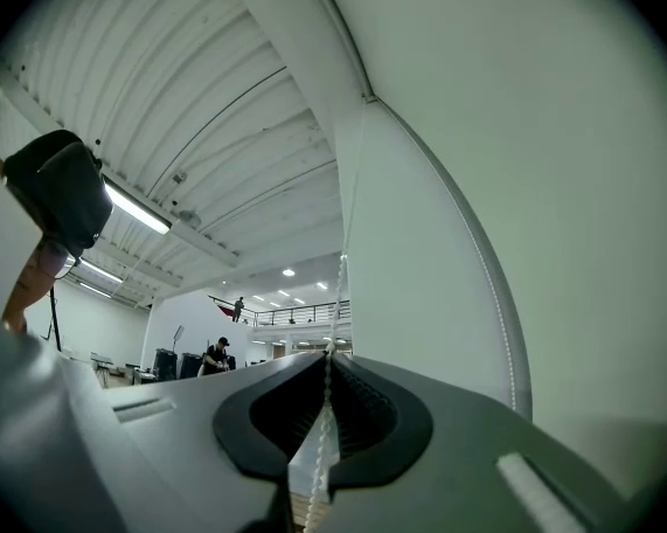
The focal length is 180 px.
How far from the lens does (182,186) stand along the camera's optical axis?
1170 mm

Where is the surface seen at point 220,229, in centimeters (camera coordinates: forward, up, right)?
(170.5, 40.5, -123.1)

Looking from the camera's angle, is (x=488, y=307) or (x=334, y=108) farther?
(x=334, y=108)

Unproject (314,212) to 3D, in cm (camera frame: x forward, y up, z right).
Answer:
(158.4, 50.3, -17.2)

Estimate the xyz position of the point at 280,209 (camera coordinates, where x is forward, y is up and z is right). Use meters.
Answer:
(1.536, 0.520, -0.480)

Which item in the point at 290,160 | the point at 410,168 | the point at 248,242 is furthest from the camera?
the point at 248,242

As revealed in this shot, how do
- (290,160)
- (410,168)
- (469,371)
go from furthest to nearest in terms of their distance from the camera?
1. (290,160)
2. (410,168)
3. (469,371)

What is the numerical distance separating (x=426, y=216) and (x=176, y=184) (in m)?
1.845

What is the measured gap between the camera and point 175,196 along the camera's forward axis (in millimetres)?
1247

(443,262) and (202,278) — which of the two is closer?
(443,262)

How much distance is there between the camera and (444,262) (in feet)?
0.697

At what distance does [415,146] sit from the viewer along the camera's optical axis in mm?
326

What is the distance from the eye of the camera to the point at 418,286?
0.216 metres

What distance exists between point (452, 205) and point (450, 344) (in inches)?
8.05

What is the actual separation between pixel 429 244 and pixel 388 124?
41.1 centimetres

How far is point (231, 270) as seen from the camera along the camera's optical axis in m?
2.112

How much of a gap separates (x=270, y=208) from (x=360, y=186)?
54.20 inches

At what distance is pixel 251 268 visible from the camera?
2.015 m

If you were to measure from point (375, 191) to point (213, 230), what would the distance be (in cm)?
199.9

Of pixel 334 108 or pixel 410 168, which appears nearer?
pixel 410 168

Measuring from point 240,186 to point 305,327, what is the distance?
3799mm

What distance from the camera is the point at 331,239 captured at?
5.662ft

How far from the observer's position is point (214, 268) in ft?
7.438
